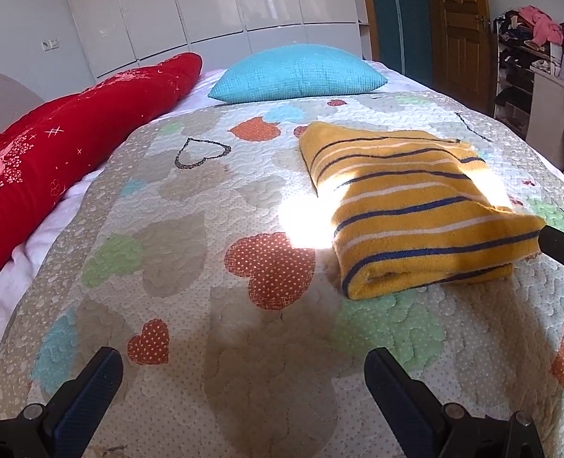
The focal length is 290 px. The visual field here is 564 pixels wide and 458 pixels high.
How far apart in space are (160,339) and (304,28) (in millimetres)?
2211

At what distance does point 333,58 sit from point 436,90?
2943 mm

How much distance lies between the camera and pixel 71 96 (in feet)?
2.524

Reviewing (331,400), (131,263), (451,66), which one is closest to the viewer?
(331,400)

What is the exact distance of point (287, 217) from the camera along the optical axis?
305 millimetres

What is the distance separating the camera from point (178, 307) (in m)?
0.225

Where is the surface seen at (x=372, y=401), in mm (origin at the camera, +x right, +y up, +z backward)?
(61, -106, -151)

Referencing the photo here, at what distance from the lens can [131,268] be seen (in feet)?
0.888

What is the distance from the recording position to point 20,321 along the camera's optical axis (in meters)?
0.215

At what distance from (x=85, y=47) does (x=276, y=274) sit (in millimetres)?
2528

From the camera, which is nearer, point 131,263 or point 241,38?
point 131,263

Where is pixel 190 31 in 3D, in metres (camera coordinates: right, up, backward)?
(-0.597, 1.476, -1.668)

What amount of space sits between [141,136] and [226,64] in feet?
5.386

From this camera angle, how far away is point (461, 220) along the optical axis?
19.6cm

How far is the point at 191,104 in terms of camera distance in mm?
869

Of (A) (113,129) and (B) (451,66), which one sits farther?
(B) (451,66)

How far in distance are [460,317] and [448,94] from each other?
321.2 centimetres

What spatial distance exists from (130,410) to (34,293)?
23.1 centimetres

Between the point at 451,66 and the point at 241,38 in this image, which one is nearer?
the point at 241,38

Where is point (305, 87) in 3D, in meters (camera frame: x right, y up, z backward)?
(0.064, 0.338, -0.627)

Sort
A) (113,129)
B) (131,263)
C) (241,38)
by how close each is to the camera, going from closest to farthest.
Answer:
1. (131,263)
2. (113,129)
3. (241,38)

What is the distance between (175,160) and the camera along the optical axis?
479 mm

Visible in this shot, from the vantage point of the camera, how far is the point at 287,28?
1.721 metres
